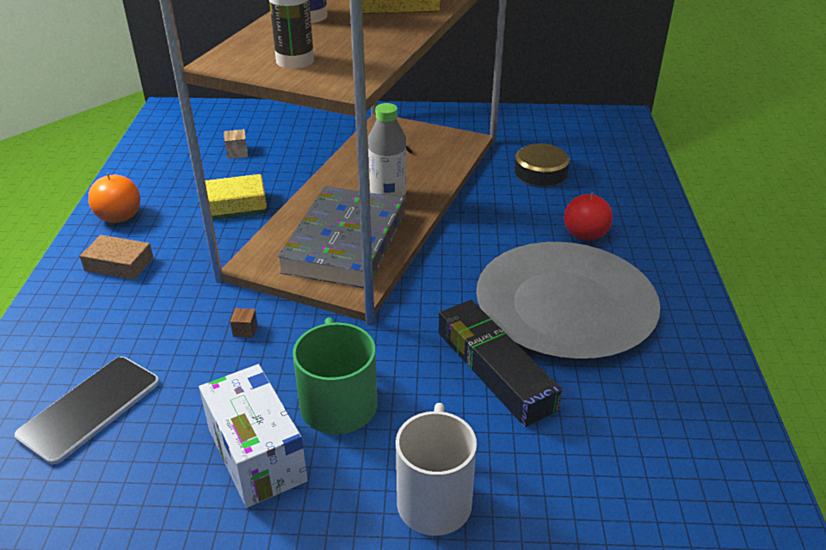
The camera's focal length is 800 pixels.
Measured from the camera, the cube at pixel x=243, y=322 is 96.7 centimeters away.
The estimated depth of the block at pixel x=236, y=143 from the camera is 131.0 centimeters.
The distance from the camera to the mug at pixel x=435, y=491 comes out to 72.2 centimeters.
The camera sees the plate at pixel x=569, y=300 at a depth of 103.2 centimeters.
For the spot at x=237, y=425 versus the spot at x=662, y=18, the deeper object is the spot at x=662, y=18.
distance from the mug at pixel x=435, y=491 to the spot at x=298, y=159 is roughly 74.6 centimeters
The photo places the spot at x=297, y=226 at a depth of 114.6 centimeters.
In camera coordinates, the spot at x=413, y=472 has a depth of 71.4 centimeters.
